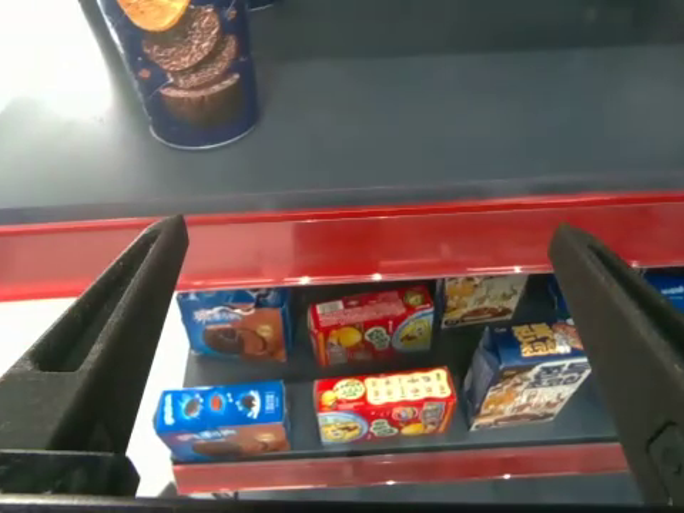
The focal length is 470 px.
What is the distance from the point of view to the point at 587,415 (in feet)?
1.817

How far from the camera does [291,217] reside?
0.733 feet

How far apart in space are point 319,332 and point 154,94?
369 millimetres

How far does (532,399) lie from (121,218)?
450 millimetres

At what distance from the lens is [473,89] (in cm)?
29.3

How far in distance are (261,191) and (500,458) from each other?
1.534 feet

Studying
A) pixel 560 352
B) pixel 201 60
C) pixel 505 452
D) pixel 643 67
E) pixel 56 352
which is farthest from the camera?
pixel 505 452

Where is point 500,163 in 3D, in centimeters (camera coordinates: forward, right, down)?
(24.4, 8.2, -4.8)

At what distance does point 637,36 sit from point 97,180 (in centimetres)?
37.2

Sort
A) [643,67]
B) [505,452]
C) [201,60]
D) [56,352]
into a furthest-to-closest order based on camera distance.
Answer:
[505,452] → [643,67] → [201,60] → [56,352]

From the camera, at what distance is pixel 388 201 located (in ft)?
0.752

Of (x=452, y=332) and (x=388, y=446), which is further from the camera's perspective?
(x=452, y=332)

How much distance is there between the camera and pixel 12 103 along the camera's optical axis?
0.947 feet

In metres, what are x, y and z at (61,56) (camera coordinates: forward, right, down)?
(0.332, -0.204, -0.146)

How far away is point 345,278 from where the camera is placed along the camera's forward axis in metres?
0.240

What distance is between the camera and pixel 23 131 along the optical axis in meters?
0.265

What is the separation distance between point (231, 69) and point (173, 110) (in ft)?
0.121

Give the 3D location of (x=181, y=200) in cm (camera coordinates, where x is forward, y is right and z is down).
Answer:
(22.5, -7.8, -2.7)

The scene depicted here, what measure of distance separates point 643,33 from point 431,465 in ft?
1.514

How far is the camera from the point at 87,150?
0.253m

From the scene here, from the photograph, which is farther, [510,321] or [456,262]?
[510,321]

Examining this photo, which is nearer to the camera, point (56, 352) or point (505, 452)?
point (56, 352)

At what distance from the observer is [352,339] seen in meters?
0.569
